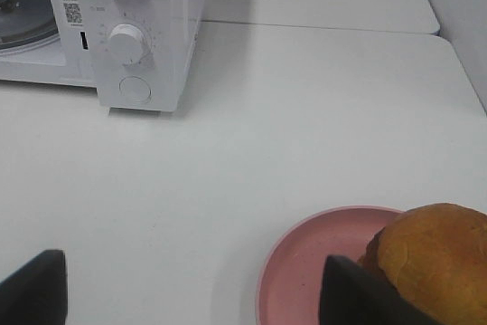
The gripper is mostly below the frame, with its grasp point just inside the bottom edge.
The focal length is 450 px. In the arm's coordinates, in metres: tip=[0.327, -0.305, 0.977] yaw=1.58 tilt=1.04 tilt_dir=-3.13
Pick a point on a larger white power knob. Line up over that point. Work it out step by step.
Larger white power knob: pixel (126, 42)
Spot straight below the gripper: below the image
Offset right in the image ≈ -0.069 m
Offset up in the image ≈ 0.335 m
Image right, in the arm's axes = (cos(yaw), sin(yaw)) = (cos(1.58), sin(1.58)) = (-0.009, 1.000)
Image up, in the arm's axes = (-sin(yaw), cos(yaw)) = (-1.000, -0.009)
Move = offset right × image right + offset up × image up = -0.069 × (-0.009, 1.000) + 0.335 × (-1.000, -0.009) = (-0.334, -0.072) m
New position = tip + move = (0.327, -0.305) + (-0.334, -0.072) = (-0.007, -0.377) m
Distance to move = √((-0.334)² + (-0.072)²) = 0.342 m
Lined up already (within 0.02 m)? 0.342 ≥ 0.02, so no
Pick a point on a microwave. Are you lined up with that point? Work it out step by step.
Microwave: pixel (112, 29)
Spot straight below the gripper: below the image
Offset right in the image ≈ -0.085 m
Offset up in the image ≈ 0.351 m
Image right, in the arm's axes = (cos(yaw), sin(yaw)) = (cos(1.58), sin(1.58)) = (-0.009, 1.000)
Image up, in the arm's axes = (-sin(yaw), cos(yaw)) = (-1.000, -0.009)
Move = offset right × image right + offset up × image up = -0.085 × (-0.009, 1.000) + 0.351 × (-1.000, -0.009) = (-0.350, -0.088) m
New position = tip + move = (0.327, -0.305) + (-0.350, -0.088) = (-0.023, -0.393) m
Distance to move = √((-0.350)² + (-0.088)²) = 0.361 m
Lined up (within 0.02 m)? 0.361 ≥ 0.02, so no
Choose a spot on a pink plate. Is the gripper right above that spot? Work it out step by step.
Pink plate: pixel (341, 232)
Spot straight below the gripper: below the image
Offset right in the image ≈ 0.126 m
Offset up in the image ≈ 0.160 m
Image right, in the arm's axes = (cos(yaw), sin(yaw)) = (cos(1.58), sin(1.58)) = (-0.009, 1.000)
Image up, in the arm's axes = (-sin(yaw), cos(yaw)) = (-1.000, -0.009)
Move = offset right × image right + offset up × image up = 0.126 × (-0.009, 1.000) + 0.160 × (-1.000, -0.009) = (-0.161, 0.125) m
New position = tip + move = (0.327, -0.305) + (-0.161, 0.125) = (0.166, -0.180) m
Distance to move = √((-0.161)² + 0.125²) = 0.204 m
Lined up (within 0.02 m)? 0.204 ≥ 0.02, so no
